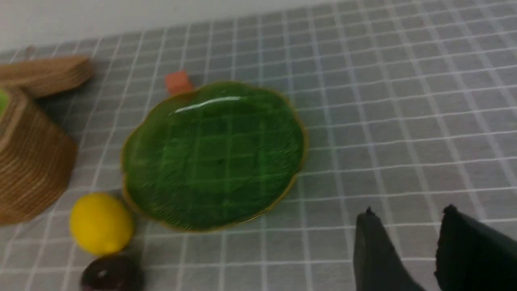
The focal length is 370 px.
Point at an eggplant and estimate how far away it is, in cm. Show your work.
Pixel: (114, 274)
Endpoints: (83, 272), (142, 272)
Span in the image = 142 − 83 = 59 px
Actual span ≈ 6.3 cm
Distance from the camera = focal length × actual span ÷ span in the image = 370 × 6.3 ÷ 59 = 39.5 cm
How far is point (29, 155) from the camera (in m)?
0.471
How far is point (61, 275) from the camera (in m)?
0.452
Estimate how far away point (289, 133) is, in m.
0.493
